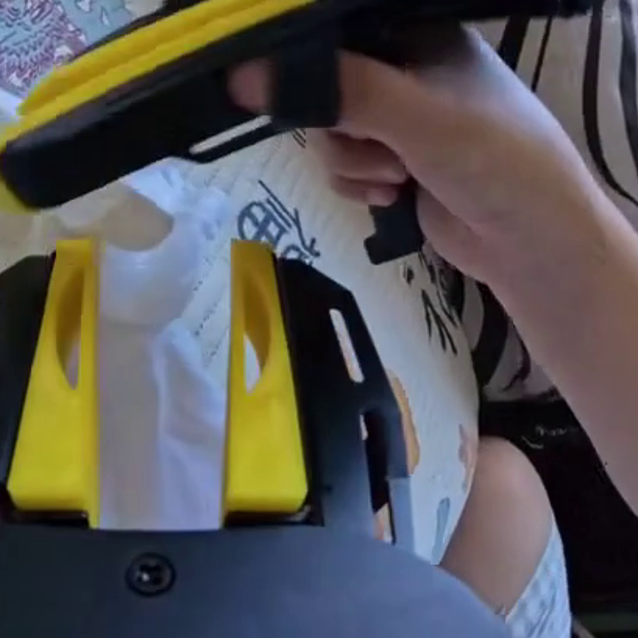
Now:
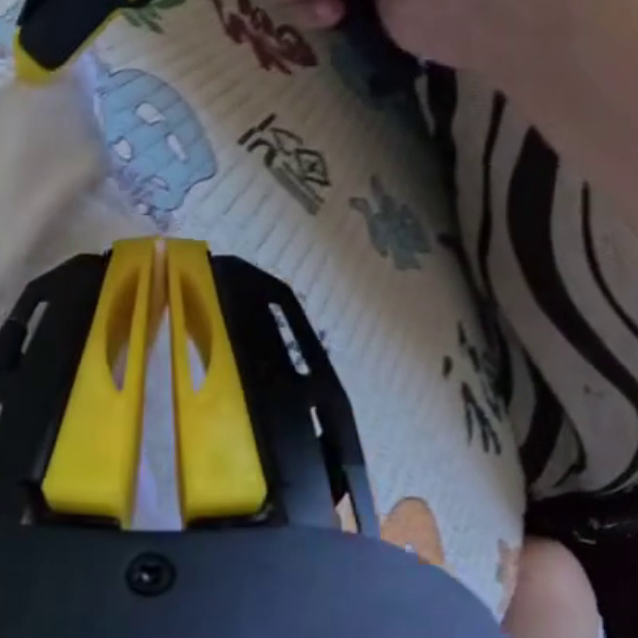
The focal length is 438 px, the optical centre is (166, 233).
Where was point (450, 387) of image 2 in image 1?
[412, 292]
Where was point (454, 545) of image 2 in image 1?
[424, 421]
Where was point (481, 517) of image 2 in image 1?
[442, 401]
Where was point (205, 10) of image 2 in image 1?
out of view
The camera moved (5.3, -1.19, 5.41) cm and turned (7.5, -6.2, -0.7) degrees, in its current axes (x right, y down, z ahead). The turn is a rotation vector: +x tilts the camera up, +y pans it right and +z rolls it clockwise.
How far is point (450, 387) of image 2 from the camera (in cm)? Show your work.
In image 1: (412, 292)
Lens distortion: too large to triangulate
Depth by eye ≈ 28.5 cm
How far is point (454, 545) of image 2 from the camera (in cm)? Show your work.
In image 1: (424, 421)
Lens distortion: too large to triangulate
Depth by eye ≈ 22.0 cm
